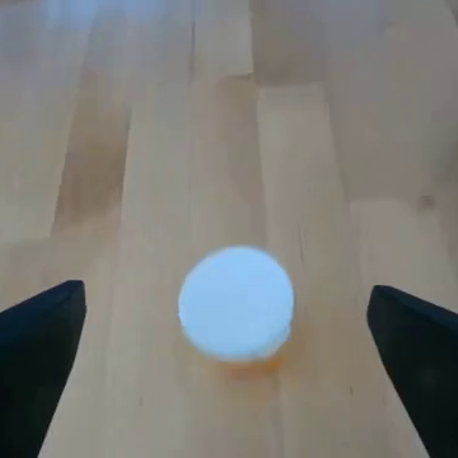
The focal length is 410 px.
Test: the white cap width greater than 2 cm?
A) Yes B) No
Answer: A
How far does the white cap lie from the point of view of this shot?
A) 25 cm B) 10 cm C) 16 cm D) 39 cm
Answer: C
